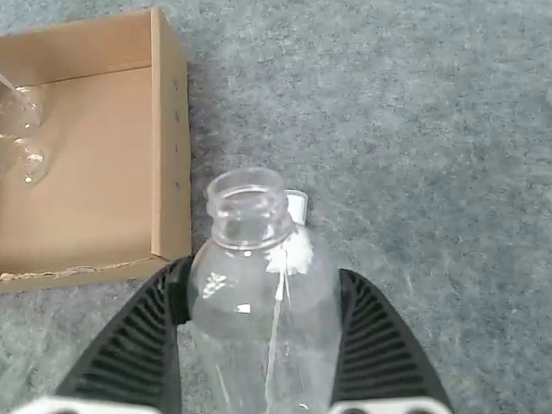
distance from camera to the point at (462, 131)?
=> 273 mm
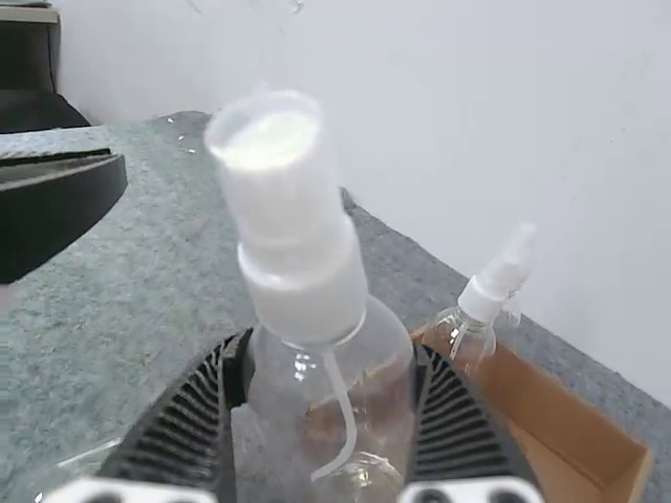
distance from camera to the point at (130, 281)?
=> 388 mm
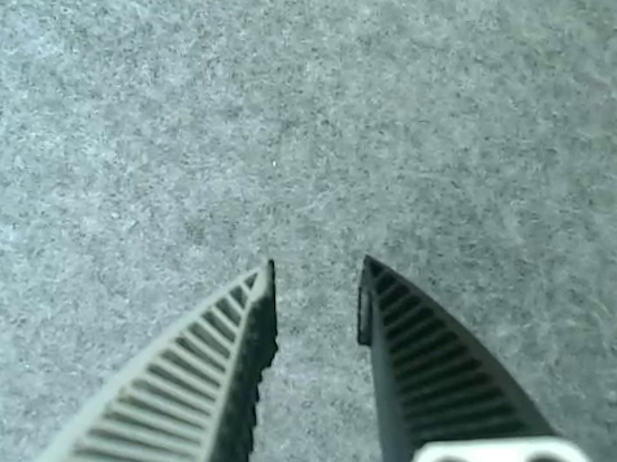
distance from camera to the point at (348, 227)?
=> 230 mm
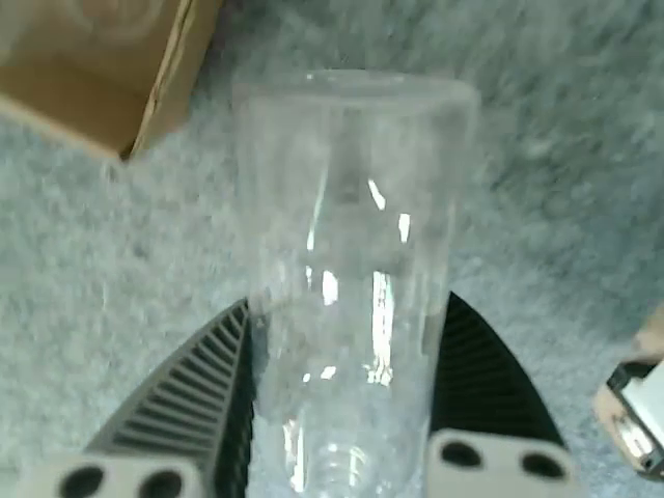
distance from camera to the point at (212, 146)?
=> 211 mm
